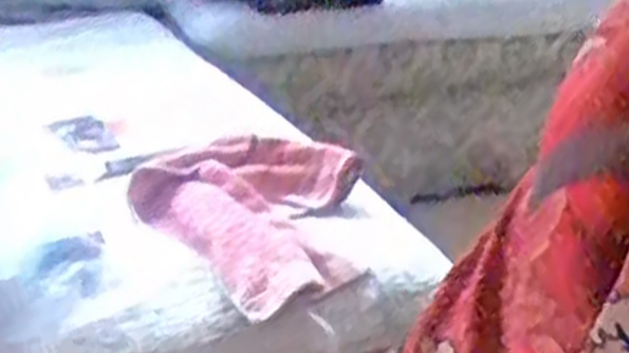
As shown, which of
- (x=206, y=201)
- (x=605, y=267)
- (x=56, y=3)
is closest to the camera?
(x=605, y=267)

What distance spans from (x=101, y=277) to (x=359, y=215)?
25.1cm

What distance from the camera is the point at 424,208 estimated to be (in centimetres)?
193.2

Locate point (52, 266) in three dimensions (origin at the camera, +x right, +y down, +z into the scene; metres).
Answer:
(-0.188, 0.064, 0.750)

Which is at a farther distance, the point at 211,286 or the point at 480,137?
the point at 480,137

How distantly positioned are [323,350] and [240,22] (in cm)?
99.2

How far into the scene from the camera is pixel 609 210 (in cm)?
21.4

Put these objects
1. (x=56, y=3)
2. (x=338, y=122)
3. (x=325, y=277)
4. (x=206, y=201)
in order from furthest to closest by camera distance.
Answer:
(x=338, y=122), (x=56, y=3), (x=206, y=201), (x=325, y=277)

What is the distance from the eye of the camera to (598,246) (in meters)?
0.215

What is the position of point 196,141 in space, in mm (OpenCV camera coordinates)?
(-219, -65, 1916)

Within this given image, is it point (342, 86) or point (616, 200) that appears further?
point (342, 86)

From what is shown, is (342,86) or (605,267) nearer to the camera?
(605,267)

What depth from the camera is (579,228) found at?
8.61 inches

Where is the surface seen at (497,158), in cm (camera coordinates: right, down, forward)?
(35.5, -3.5, 200.0)

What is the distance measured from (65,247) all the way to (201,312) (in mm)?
110

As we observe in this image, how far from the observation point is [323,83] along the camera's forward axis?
1.791m

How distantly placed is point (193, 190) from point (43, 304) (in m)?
0.202

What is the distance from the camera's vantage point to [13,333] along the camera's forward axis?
728 mm

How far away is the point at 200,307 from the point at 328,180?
8.39 inches

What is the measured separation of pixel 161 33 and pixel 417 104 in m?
0.473

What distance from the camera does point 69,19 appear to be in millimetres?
1685

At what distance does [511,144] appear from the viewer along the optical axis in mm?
2024

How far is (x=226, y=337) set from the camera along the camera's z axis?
0.749 metres
